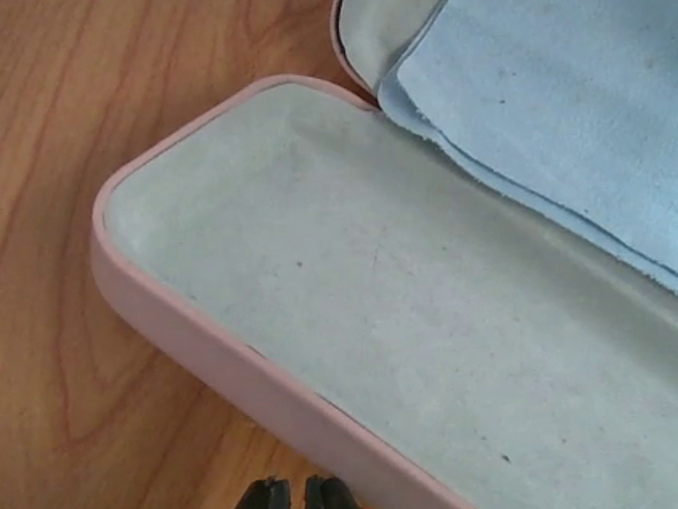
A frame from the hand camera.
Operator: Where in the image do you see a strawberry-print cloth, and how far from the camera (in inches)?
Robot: No strawberry-print cloth in view, so I can't say.
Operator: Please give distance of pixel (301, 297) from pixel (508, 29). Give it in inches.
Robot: Roughly 2.9 in.
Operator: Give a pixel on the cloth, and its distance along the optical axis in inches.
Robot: (617, 77), 5.2 in
